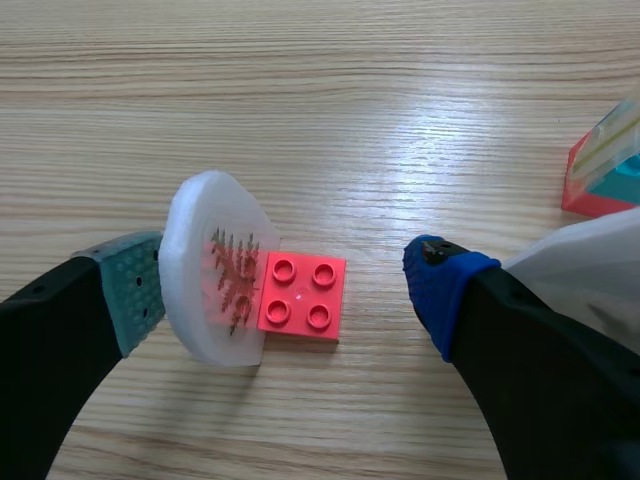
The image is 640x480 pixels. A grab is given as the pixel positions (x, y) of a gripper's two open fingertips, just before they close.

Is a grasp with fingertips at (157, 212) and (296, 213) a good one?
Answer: Yes

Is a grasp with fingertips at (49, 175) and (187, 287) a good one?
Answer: No

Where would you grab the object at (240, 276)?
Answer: [[167, 206], [291, 224]]

